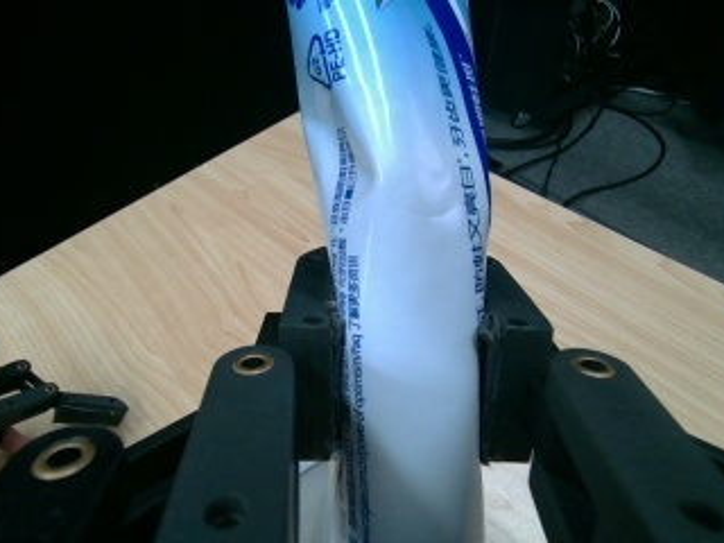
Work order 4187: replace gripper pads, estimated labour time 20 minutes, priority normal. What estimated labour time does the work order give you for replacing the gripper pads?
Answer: 20 minutes
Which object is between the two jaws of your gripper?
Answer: A white and blue squeeze tube
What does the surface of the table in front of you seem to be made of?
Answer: Wood or wood-look laminate
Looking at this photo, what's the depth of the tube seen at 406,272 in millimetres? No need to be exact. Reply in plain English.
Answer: 79 millimeters.
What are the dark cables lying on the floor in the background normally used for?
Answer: They are used to carry electrical power or data between devices.
